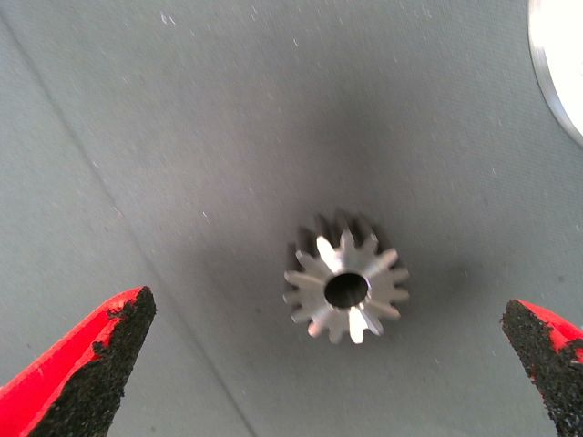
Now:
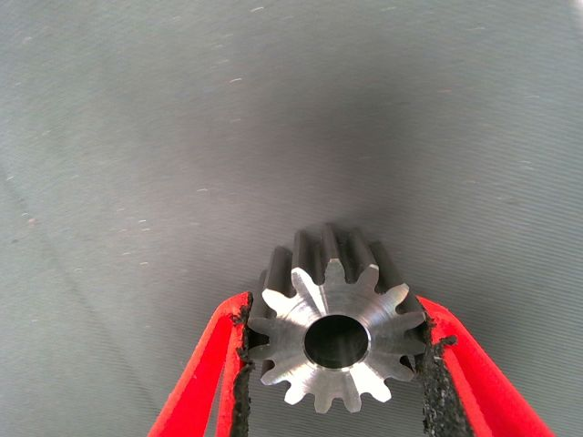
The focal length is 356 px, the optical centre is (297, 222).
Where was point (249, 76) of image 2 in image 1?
[287, 107]
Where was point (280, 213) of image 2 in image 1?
[309, 207]
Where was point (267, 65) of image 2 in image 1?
[301, 98]
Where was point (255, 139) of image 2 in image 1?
[291, 153]
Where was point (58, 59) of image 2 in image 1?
[146, 95]
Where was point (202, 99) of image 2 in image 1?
[252, 123]
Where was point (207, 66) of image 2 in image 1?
[256, 99]
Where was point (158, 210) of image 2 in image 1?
[217, 206]
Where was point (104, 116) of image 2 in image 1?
[178, 136]
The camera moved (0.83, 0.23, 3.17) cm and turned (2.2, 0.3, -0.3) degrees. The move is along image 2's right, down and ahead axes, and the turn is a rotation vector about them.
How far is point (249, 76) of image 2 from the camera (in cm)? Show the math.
In image 1: (287, 107)
Lens distortion: small
Without the rotation = (287, 107) rotated by (-2.2, -0.3, 0.3) degrees = (286, 122)
Parallax in y = 122 − 76 = 46 px
Pixels from centre = 122 − 222 = -100 px
Depth = (focal length × move down − pixels from centre × move ahead) ÷ parallax = (356 × 0.23 − (-100) × 3.17) ÷ 46 = (81.88 − (-317)) ÷ 46 = 398.88 ÷ 46 = 8.7 cm
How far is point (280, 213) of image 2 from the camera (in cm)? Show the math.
In image 1: (309, 207)
Lens distortion: small
Without the rotation = (309, 207) rotated by (-2.2, -0.3, 0.3) degrees = (307, 221)
Parallax in x = 307 − 280 = 27 px
Pixels from centre = 307 − 297 = 10 px
Depth = (focal length × move right − pixels from centre × move ahead) ÷ parallax = (356 × 0.83 − 10 × 3.17) ÷ 27 = (295.48 − 31.7) ÷ 27 = 263.78 ÷ 27 = 9.8 cm
